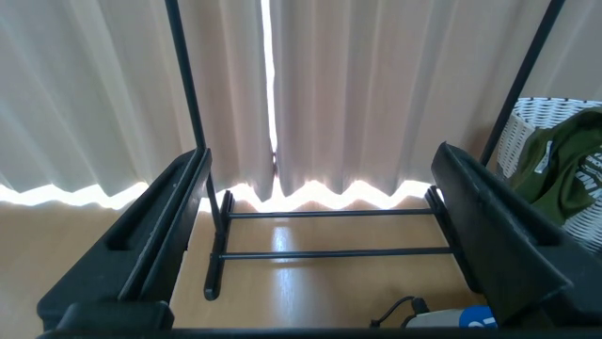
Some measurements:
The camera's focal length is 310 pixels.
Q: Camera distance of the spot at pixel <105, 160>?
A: 40.7in.
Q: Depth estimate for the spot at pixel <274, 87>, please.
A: 33.3in.
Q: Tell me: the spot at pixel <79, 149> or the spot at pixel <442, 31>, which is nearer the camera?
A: The spot at pixel <442, 31>.
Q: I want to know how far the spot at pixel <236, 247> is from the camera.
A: 38.1in.
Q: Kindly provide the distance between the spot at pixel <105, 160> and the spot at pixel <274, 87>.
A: 25.2in.
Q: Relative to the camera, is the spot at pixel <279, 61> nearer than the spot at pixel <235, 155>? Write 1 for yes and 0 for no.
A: 1
